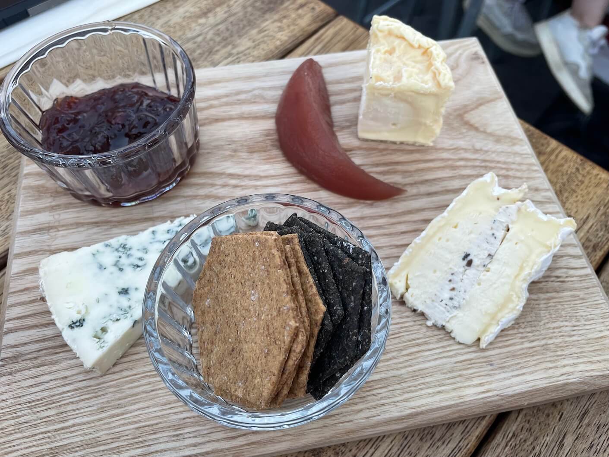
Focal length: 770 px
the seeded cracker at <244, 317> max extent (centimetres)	6
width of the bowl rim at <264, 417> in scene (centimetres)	9
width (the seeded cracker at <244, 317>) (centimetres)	4
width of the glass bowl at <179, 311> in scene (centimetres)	9
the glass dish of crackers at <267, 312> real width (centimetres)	9
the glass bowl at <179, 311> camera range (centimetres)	32
